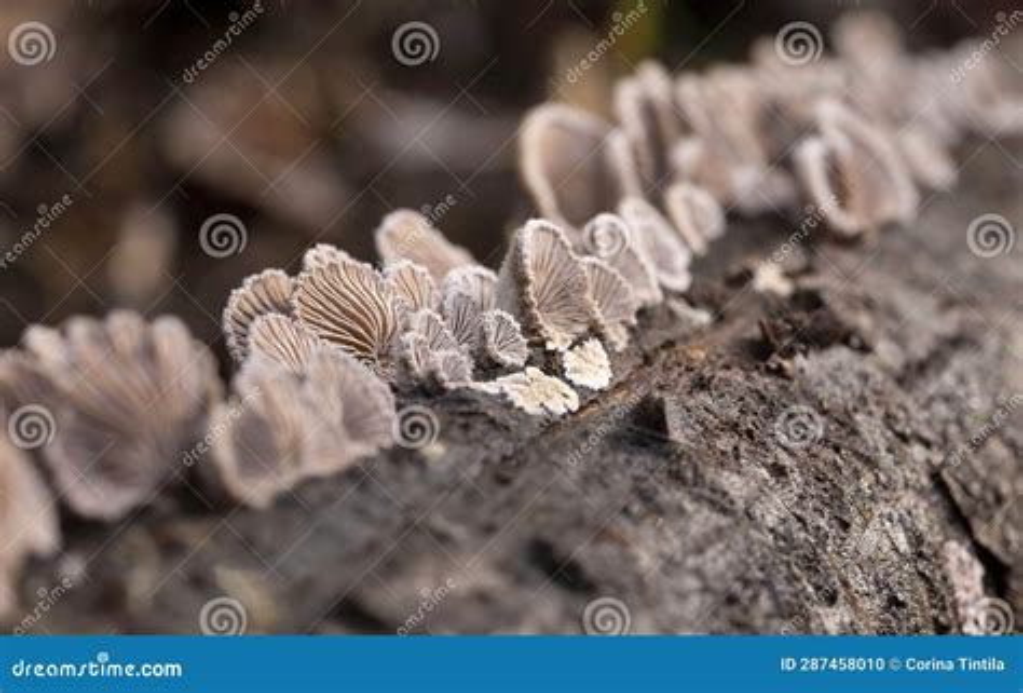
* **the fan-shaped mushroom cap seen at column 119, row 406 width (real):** 1.9 centimetres
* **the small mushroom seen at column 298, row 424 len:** 1.7 centimetres
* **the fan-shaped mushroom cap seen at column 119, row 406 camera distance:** 17.0 centimetres
